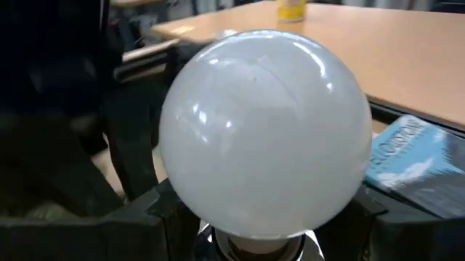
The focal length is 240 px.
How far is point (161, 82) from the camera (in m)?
0.128
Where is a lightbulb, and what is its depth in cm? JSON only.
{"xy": [265, 124], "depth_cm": 5.7}
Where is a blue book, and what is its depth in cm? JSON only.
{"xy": [415, 171], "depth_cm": 22.3}
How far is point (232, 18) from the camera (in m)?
1.008
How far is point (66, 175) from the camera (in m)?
0.088
